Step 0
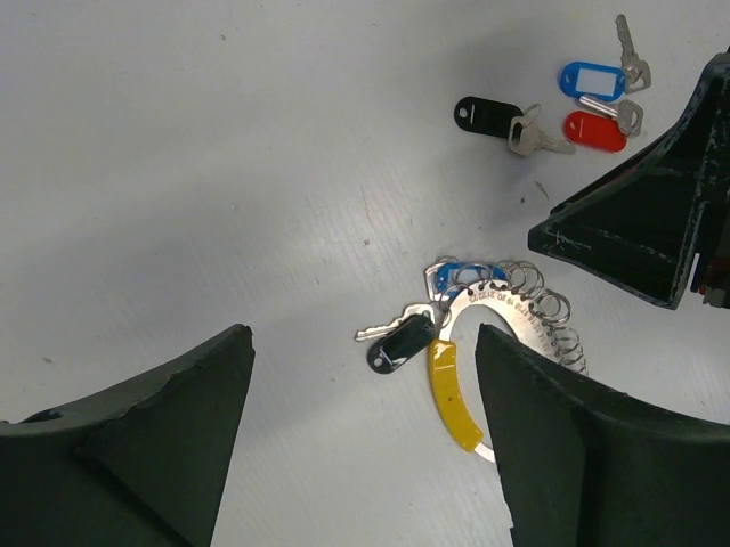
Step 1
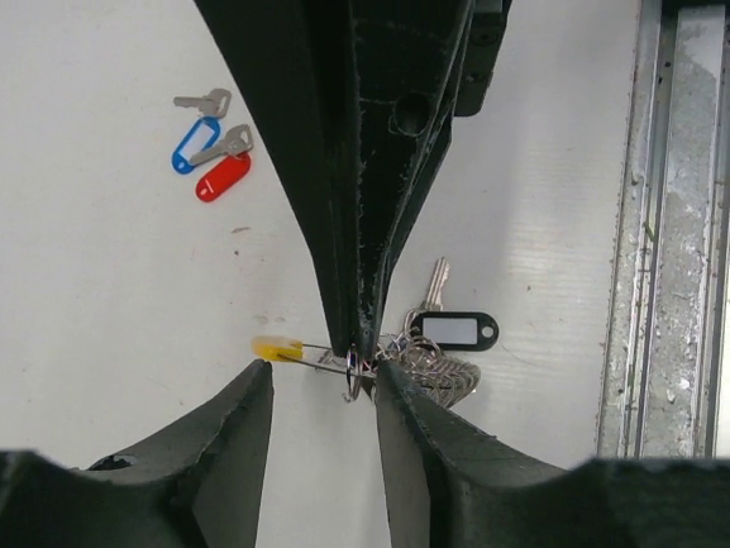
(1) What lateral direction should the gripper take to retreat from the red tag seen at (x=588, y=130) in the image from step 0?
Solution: Left
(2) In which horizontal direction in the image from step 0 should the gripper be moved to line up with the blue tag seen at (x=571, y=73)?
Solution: Right
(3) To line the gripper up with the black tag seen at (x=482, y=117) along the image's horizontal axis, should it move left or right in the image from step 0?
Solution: Right
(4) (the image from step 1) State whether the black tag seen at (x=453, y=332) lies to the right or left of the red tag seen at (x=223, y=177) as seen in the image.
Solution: Right
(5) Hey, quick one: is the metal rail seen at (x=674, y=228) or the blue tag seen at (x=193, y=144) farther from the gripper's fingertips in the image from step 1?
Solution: The blue tag
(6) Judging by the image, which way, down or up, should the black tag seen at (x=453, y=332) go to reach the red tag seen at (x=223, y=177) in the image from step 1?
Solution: Up
